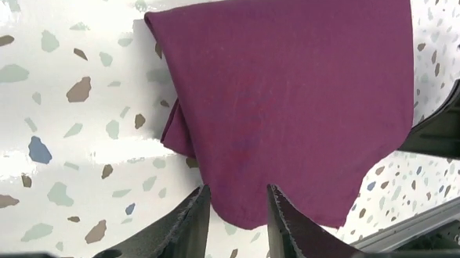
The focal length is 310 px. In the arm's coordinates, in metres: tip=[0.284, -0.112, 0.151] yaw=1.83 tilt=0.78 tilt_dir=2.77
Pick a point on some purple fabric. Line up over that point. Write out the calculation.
Purple fabric: at (293, 77)
Spot straight below the gripper: (172, 139)
Error right in the image ≈ 0.100 m
Error up in the image ≈ 0.047 m
Image right, in the arm's axes = (cos(yaw), sin(yaw)) = (cos(1.83), sin(1.83)) = (-0.256, 0.967)
Image up, in the arm's axes = (-sin(yaw), cos(yaw)) = (-0.967, -0.256)
Move = error right × image right + error up × image up = 0.100 × (-0.256, 0.967) + 0.047 × (-0.967, -0.256) = (-0.071, 0.085) m
Goal = tip + move = (0.284, -0.112) + (-0.071, 0.085) = (0.213, -0.027) m
Length of the move = √((-0.071)² + 0.085²) = 0.111 m
Lined up to begin with (within 0.02 m)? 0.111 ≥ 0.02, so no
